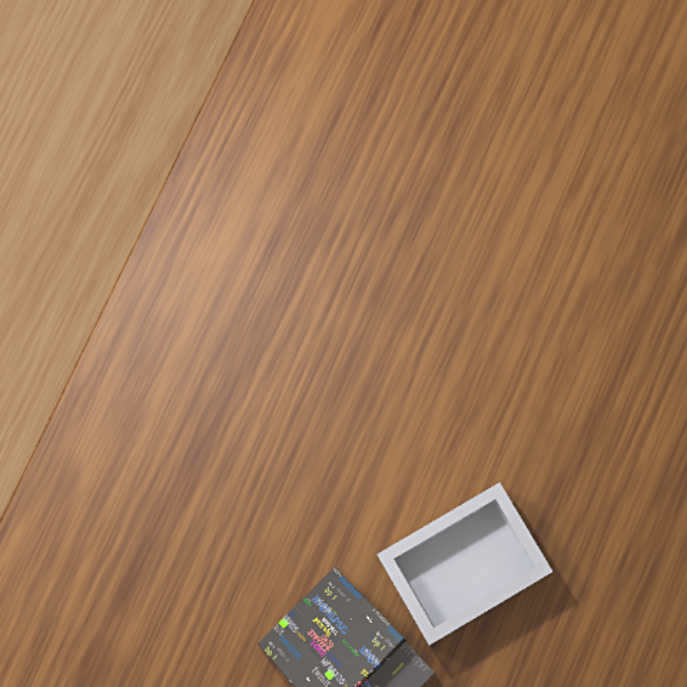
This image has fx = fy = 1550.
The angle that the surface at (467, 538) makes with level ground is 0°.
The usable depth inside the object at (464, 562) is 2.4 cm.
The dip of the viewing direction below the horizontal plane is 79°.
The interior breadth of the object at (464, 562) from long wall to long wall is 5.3 cm.
